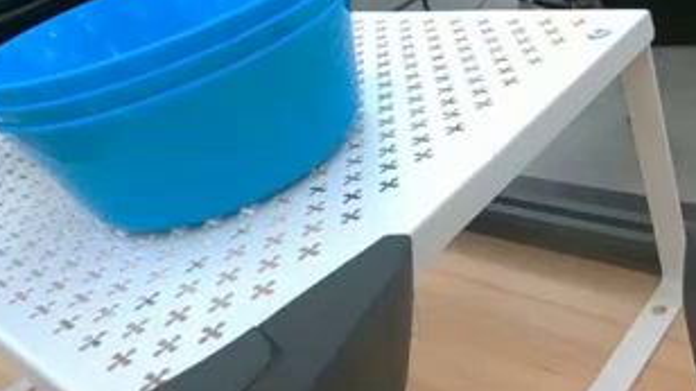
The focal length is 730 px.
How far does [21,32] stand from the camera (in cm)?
29.9

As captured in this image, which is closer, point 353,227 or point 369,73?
point 353,227

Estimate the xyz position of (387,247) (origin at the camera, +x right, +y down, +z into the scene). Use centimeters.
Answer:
(0.6, 0.7, 10.1)

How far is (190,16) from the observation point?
0.984 ft

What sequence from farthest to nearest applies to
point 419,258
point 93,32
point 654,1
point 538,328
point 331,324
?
point 654,1
point 538,328
point 93,32
point 419,258
point 331,324

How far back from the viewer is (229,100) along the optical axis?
0.692 feet

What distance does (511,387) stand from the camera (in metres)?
0.335

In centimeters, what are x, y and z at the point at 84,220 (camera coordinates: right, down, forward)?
(-9.0, 0.8, 28.0)

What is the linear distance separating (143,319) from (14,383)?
1.016 ft

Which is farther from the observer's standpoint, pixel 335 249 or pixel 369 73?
pixel 369 73

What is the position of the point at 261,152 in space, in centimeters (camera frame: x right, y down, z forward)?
(-2.5, -1.3, 22.7)

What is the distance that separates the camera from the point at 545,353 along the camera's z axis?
34.4 centimetres

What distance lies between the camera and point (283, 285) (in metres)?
0.197

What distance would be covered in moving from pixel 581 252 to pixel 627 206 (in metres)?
0.036

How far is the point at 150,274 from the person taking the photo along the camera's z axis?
0.747 ft

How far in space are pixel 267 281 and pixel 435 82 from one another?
0.365 feet

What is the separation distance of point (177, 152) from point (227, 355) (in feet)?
0.497

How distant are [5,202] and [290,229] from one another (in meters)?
0.156

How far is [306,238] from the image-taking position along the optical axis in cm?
21.2

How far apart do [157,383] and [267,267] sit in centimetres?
4.1

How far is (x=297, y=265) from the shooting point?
0.201m

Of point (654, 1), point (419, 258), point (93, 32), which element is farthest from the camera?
point (654, 1)

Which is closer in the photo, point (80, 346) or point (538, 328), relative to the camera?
point (80, 346)
